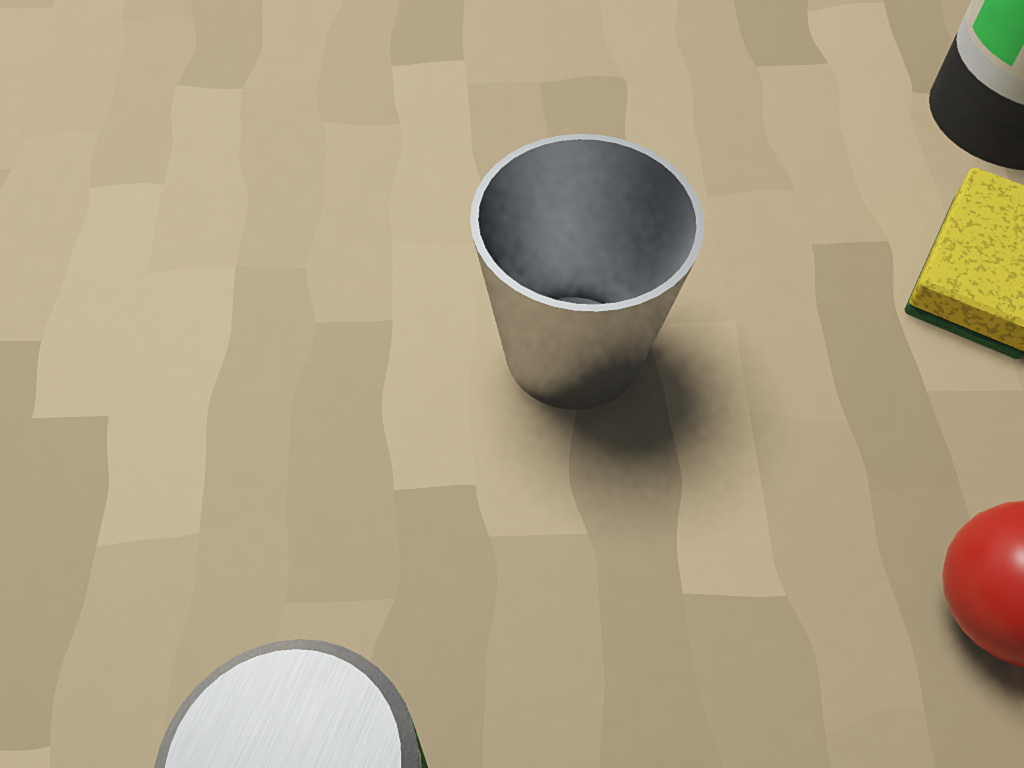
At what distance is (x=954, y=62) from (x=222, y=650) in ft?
1.493

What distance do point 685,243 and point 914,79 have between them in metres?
0.258

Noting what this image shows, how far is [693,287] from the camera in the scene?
18.73 inches

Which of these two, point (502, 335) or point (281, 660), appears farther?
point (502, 335)

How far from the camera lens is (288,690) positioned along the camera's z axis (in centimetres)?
25.2

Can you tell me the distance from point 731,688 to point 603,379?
131 millimetres

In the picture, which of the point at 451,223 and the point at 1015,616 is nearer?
the point at 1015,616

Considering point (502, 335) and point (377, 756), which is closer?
point (377, 756)

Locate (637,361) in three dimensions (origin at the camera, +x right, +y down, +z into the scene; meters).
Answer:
(0.053, -0.009, 0.414)

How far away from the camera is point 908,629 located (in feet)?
1.267

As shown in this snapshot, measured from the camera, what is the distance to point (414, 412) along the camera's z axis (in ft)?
1.436

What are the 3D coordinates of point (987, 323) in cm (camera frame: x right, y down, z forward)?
(21.5, -2.7, 44.6)

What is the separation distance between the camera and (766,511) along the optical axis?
1.355ft

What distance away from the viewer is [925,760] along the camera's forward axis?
36.0 centimetres

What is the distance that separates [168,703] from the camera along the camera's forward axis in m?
0.370

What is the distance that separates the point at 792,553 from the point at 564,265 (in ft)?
0.527

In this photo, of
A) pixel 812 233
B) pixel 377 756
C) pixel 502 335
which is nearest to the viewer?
pixel 377 756

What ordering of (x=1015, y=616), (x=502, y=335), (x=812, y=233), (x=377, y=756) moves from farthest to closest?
(x=812, y=233) > (x=502, y=335) > (x=1015, y=616) > (x=377, y=756)

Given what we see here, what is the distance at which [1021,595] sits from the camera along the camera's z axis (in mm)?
342

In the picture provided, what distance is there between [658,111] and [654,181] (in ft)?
0.514

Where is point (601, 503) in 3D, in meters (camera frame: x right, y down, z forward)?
(0.038, 0.050, 0.415)

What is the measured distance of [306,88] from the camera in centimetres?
54.9

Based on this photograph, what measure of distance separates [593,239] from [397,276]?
101 millimetres
